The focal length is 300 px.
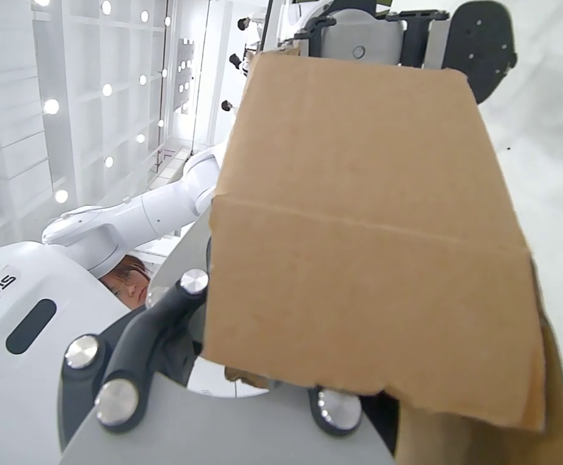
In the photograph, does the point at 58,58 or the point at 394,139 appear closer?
the point at 394,139

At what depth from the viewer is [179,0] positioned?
528.7 cm

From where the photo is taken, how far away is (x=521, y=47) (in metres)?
0.26

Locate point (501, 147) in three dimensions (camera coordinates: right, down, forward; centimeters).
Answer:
(20.5, -7.8, 28.0)

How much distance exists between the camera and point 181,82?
6009 mm

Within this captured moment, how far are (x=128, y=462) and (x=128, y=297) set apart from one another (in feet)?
2.62

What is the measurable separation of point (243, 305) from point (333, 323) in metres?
0.02

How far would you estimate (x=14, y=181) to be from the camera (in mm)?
3483

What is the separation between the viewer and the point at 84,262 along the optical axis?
0.49 metres

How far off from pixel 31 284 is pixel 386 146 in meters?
0.40

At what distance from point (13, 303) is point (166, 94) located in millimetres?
7031

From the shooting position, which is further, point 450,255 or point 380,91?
point 380,91

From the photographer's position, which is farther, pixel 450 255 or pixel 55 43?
pixel 55 43

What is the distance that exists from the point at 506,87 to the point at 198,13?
701.8 centimetres

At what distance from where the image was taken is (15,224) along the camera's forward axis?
3.63 metres

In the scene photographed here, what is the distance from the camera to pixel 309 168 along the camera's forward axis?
7.9cm

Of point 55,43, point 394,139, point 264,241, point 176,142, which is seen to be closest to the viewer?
point 264,241

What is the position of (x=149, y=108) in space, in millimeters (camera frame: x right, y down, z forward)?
(-2860, -2689, 5844)

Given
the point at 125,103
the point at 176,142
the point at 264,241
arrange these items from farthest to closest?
the point at 176,142
the point at 125,103
the point at 264,241

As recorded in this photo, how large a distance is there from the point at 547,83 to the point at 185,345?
0.33 metres

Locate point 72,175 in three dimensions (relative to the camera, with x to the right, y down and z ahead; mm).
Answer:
(-3333, -891, 4225)

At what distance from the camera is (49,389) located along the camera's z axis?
0.28 m

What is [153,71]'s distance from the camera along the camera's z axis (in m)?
5.64
